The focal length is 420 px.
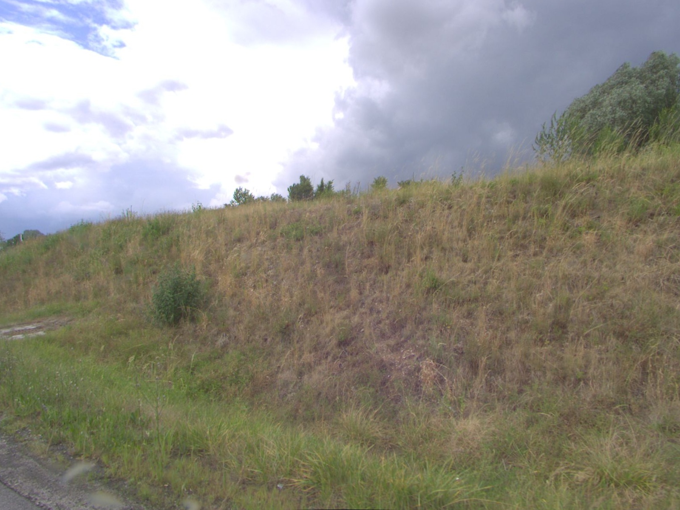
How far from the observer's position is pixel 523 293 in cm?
606

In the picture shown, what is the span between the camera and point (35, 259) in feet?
57.4

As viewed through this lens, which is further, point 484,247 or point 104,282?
point 104,282

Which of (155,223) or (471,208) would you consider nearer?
(471,208)

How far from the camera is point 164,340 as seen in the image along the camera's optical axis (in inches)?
315

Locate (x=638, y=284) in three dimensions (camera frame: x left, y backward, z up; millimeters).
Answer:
(-4045, -5604, -380)

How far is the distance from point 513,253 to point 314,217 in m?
5.40

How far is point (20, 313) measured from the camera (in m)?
11.6

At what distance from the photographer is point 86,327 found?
8.65m

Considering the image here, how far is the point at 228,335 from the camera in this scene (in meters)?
7.71

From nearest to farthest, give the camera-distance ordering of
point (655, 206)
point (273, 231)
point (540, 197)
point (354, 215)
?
1. point (655, 206)
2. point (540, 197)
3. point (354, 215)
4. point (273, 231)

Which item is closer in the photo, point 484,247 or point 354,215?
point 484,247

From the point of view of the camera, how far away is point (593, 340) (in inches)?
201

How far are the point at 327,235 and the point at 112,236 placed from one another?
411 inches

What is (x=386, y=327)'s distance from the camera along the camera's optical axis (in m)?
6.52

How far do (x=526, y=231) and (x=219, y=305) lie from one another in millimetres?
6079

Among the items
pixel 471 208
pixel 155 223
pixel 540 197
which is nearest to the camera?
pixel 540 197

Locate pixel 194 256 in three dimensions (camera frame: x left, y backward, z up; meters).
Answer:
(3.96, -11.43, -0.04)

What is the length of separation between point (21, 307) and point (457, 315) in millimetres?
13295

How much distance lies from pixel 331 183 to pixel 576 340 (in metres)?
50.0

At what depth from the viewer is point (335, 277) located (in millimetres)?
8086

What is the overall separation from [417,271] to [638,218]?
11.8ft

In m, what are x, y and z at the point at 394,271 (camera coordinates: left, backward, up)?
(-0.99, -7.63, -0.30)
